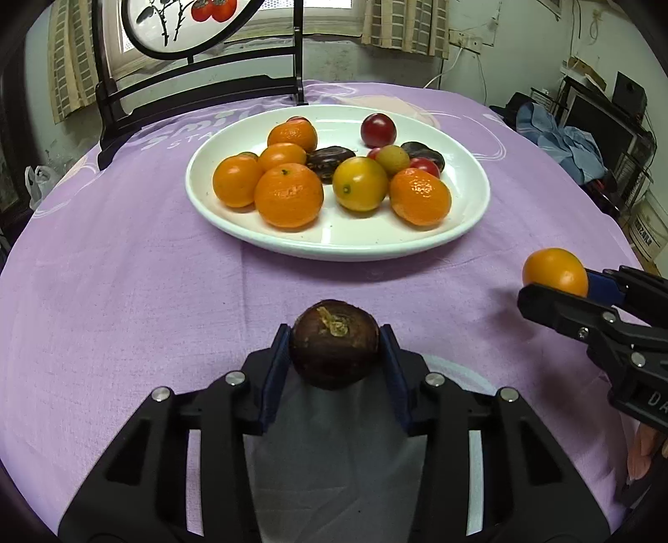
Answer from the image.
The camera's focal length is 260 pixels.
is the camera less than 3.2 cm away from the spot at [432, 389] Nope.
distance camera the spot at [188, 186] From the viewpoint of this photo, the spot at [188, 186] is 15.0 cm away.
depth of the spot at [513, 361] Relative to the camera, the spot at [513, 361] sits at a depth of 11.6 cm.
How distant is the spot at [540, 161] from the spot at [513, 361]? The Euclidean distance from the spot at [513, 361] to the spot at [540, 161] measures 37.3 cm.
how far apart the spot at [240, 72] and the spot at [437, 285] distance from the spot at [240, 72] to the spot at [437, 285] is roughly 102.4 cm
